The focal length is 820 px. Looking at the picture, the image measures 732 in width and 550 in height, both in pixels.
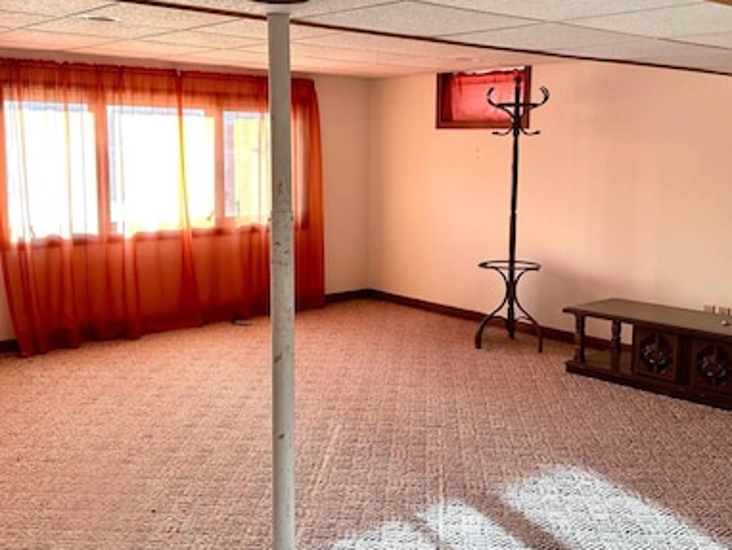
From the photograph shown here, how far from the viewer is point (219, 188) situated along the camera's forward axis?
653cm

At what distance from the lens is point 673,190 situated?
5401mm

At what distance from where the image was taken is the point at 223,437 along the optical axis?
164 inches

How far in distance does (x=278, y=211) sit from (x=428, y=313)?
458 centimetres

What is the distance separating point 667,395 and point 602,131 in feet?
6.43

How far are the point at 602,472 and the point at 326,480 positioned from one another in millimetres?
1252

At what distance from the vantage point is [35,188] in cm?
561

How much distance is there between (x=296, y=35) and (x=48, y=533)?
240 cm

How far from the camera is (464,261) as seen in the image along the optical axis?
22.5 feet

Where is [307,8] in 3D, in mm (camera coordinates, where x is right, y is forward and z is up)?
(-205, 2863, 938)

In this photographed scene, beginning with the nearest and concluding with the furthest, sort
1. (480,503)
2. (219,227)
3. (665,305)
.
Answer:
(480,503) < (665,305) < (219,227)

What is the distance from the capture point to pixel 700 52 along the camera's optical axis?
3.73 m

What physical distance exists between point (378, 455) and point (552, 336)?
105 inches

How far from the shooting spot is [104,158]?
230 inches

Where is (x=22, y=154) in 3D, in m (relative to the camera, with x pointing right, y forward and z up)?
(-2.29, 5.50, 0.81)

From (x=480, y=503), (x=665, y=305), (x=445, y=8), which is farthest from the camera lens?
(x=665, y=305)

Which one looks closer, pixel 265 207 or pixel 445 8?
pixel 445 8

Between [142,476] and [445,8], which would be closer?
[445,8]

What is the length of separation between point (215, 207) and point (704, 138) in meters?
3.62

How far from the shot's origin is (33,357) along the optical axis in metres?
5.59

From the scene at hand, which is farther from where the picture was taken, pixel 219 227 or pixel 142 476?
pixel 219 227

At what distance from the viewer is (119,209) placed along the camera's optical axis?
6020 mm

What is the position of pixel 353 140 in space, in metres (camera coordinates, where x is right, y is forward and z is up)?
(-0.11, 7.42, 1.22)
